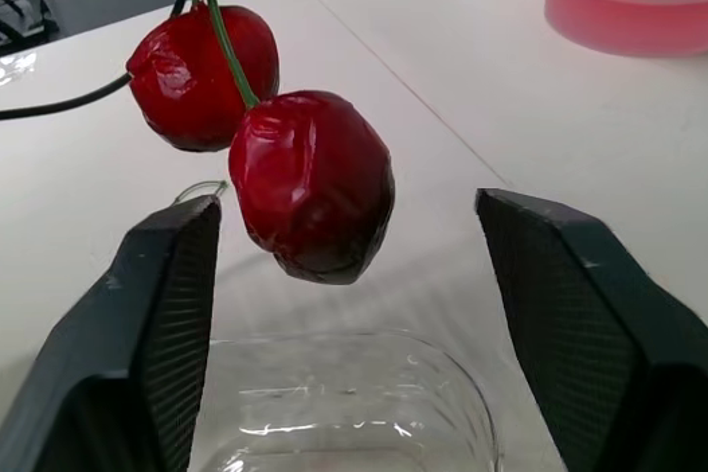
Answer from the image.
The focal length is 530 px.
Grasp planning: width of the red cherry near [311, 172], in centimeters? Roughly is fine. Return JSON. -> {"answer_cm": 3}
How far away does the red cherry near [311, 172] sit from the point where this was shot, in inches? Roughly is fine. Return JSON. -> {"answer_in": 3}
